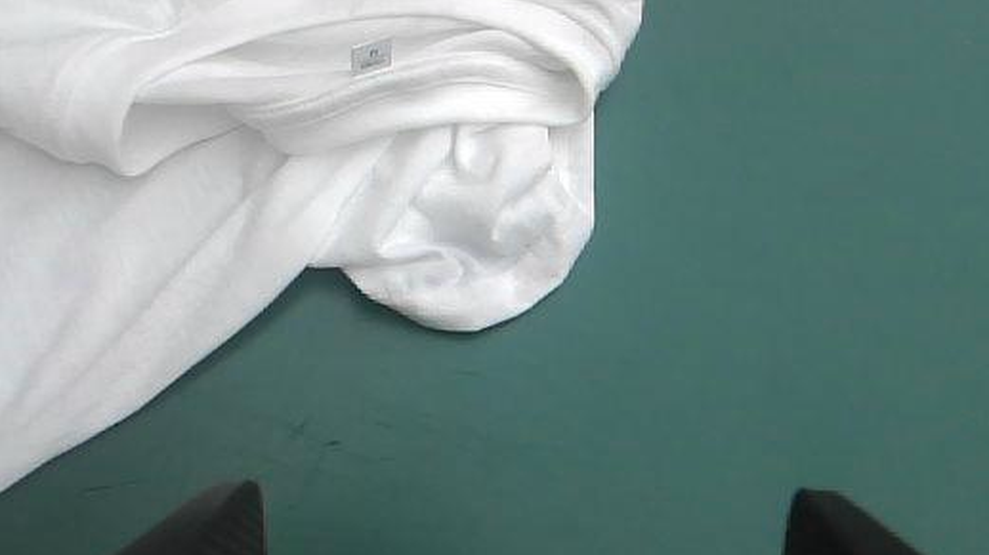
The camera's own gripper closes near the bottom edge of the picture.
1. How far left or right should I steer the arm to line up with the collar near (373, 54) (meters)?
Left: 0.056 meters.
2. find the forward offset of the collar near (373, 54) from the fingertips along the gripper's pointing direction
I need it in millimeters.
266 millimeters.
